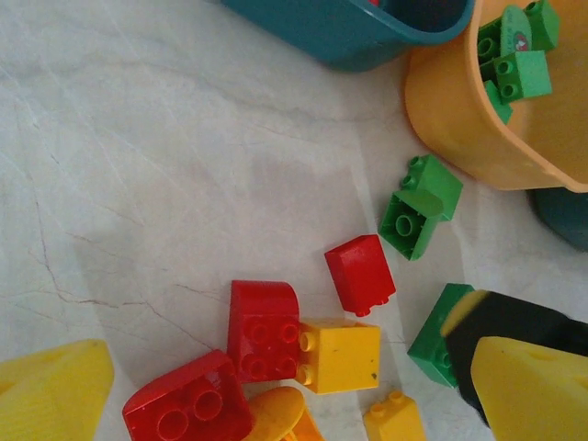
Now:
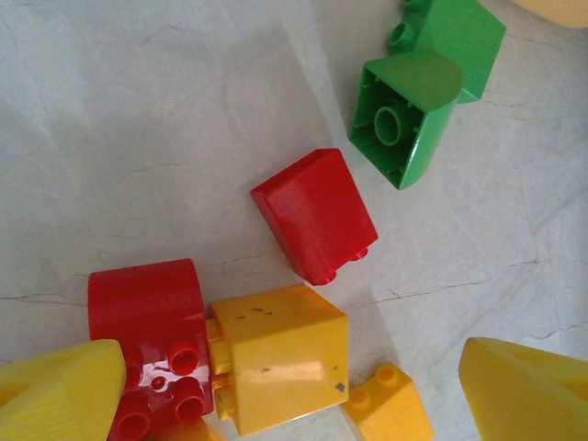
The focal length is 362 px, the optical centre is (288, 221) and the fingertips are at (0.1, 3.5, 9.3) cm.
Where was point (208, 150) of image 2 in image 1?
[305, 226]
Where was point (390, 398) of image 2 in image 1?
[399, 411]
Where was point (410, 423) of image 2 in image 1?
[412, 429]
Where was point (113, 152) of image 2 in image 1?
[261, 219]
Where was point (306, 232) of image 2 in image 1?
[357, 279]
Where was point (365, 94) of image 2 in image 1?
[391, 208]
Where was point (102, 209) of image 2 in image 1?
[250, 249]
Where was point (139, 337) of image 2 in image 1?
[265, 318]
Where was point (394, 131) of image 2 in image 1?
[408, 228]
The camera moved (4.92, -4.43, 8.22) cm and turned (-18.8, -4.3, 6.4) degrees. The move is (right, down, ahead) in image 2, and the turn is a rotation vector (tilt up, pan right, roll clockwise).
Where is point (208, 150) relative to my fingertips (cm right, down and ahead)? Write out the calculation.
Match in image 1: (305, 226)
Lens distortion: small
Corrected for the turn = (305, 226) rotated by (18.8, 4.3, -6.4) degrees = (328, 99)
Disparity in x = 328 - 208 = 120 px
Pixels from centre = 328 - 288 = 40 px
Depth = (focal length * move right - pixels from centre * move ahead) / disparity = (362 * 4.92 - 40 * 8.22) / 120 = (1781.04 - 328.8) / 120 = 1452.24 / 120 = 12.1 cm
Right of the camera = (x - centre x) * depth / focal length = (208 - 288) * 12.1 / 362 = -2.7 cm
Down from the camera = (y - centre y) * depth / focal length = (150 - 221) * 12.1 / 362 = -2.4 cm
From the fingertips = (right, down, depth) - fingertips = (-2.7, -2.4, 12.1) - (0.1, 3.5, 9.3) = (-2.8, -5.9, 2.8) cm
If I closed now, would that point be between the fingertips? no
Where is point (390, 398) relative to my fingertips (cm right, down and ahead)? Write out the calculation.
Match in image 1: (399, 411)
Lens distortion: small
Corrected for the turn = (399, 411) rotated by (18.8, 4.3, -6.4) degrees = (429, 267)
Disparity in y = 267 - 398 = -131 px
Pixels from centre = 267 - 221 = 46 px
Depth = (focal length * move down - pixels from centre * move ahead) / disparity = (362 * (-4.43) - 46 * 8.22) / (-131) = (-1603.66 - 378.12) / (-131) = -1981.78 / (-131) = 15.1 cm
Right of the camera = (x - centre x) * depth / focal length = (390 - 288) * 15.1 / 362 = 4.3 cm
Down from the camera = (y - centre y) * depth / focal length = (398 - 221) * 15.1 / 362 = 7.4 cm
From the fingertips = (right, down, depth) - fingertips = (4.3, 7.4, 15.1) - (0.1, 3.5, 9.3) = (4.2, 3.9, 5.8) cm
If I closed now, would that point be between the fingertips? no
